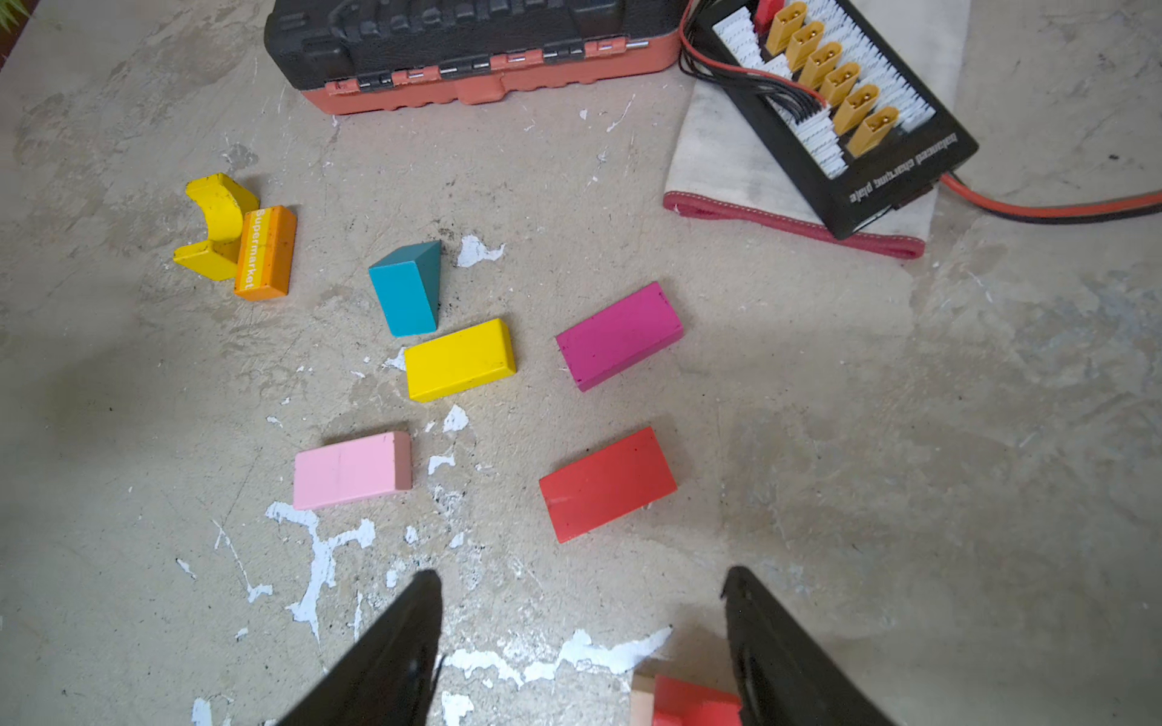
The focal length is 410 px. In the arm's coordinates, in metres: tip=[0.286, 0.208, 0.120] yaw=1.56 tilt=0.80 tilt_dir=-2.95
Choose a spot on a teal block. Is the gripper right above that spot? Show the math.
Teal block: pixel (405, 276)
Where the gripper would land: (622, 545)
Error right in the picture ≈ -0.114 m
Error up in the picture ≈ 0.132 m
Picture right, in the arm's axes = (cos(yaw), sin(yaw)) = (cos(1.56), sin(1.56)) = (0.011, 1.000)
Picture up, in the arm's axes = (-sin(yaw), cos(yaw)) = (-1.000, 0.011)
Move = error right · picture right + error up · picture up = -0.114 · (0.011, 1.000) + 0.132 · (-1.000, 0.011) = (-0.133, -0.113) m
New position = tip + move = (0.286, 0.208) + (-0.133, -0.113) = (0.153, 0.095) m
Distance to move = √((-0.133)² + (-0.113)²) = 0.175 m
Lined up (within 0.02 m)? 0.175 ≥ 0.02, so no
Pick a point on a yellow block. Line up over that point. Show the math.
Yellow block: pixel (466, 359)
Where the gripper would land: (622, 545)
Error right in the picture ≈ -0.080 m
Error up in the picture ≈ 0.088 m
Picture right, in the arm's axes = (cos(yaw), sin(yaw)) = (cos(1.56), sin(1.56)) = (0.011, 1.000)
Picture up, in the arm's axes = (-sin(yaw), cos(yaw)) = (-1.000, 0.011)
Move = error right · picture right + error up · picture up = -0.080 · (0.011, 1.000) + 0.088 · (-1.000, 0.011) = (-0.089, -0.079) m
New position = tip + move = (0.286, 0.208) + (-0.089, -0.079) = (0.197, 0.129) m
Distance to move = √((-0.089)² + (-0.079)²) = 0.119 m
Lined up before moving (within 0.02 m)? 0.119 ≥ 0.02, so no
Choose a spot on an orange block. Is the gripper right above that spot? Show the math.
Orange block: pixel (268, 228)
Where the gripper would land: (622, 545)
Error right in the picture ≈ -0.227 m
Error up in the picture ≈ 0.182 m
Picture right, in the arm's axes = (cos(yaw), sin(yaw)) = (cos(1.56), sin(1.56)) = (0.011, 1.000)
Picture up, in the arm's axes = (-sin(yaw), cos(yaw)) = (-1.000, 0.011)
Move = error right · picture right + error up · picture up = -0.227 · (0.011, 1.000) + 0.182 · (-1.000, 0.011) = (-0.184, -0.225) m
New position = tip + move = (0.286, 0.208) + (-0.184, -0.225) = (0.102, -0.017) m
Distance to move = √((-0.184)² + (-0.225)²) = 0.291 m
Lined up (within 0.02 m)? 0.291 ≥ 0.02, so no
